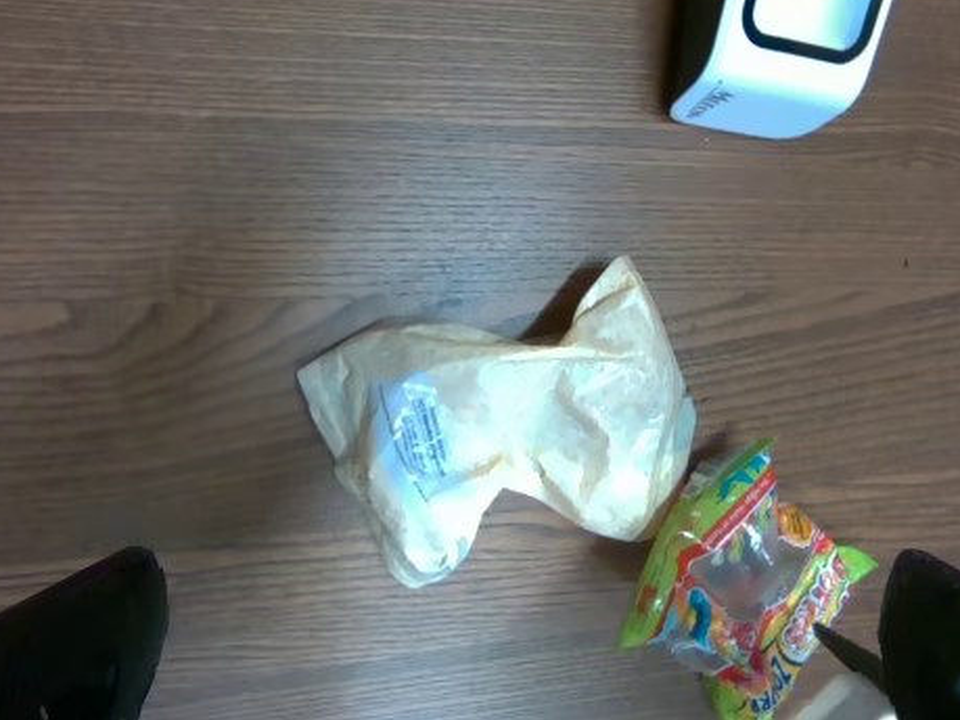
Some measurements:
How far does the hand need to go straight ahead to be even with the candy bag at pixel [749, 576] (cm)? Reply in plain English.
For the fingertips to be even with the candy bag at pixel [749, 576], the arm must advance 19.9 centimeters.
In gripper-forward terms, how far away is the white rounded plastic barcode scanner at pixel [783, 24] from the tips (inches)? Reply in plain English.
Moving straight along its axis, the tool tip reaches the level of the white rounded plastic barcode scanner at pixel [783, 24] after 11.5 inches.
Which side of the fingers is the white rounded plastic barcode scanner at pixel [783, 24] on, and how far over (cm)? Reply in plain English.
The lateral offset of the white rounded plastic barcode scanner at pixel [783, 24] from the gripper fingertips is 13.0 centimeters to the right.
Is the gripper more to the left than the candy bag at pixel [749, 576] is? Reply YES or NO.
YES
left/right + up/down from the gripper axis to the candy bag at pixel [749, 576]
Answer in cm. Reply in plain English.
The sideways and vertical offset from the gripper's axis to the candy bag at pixel [749, 576] is 12.6 centimeters to the right and 19.6 centimeters down.
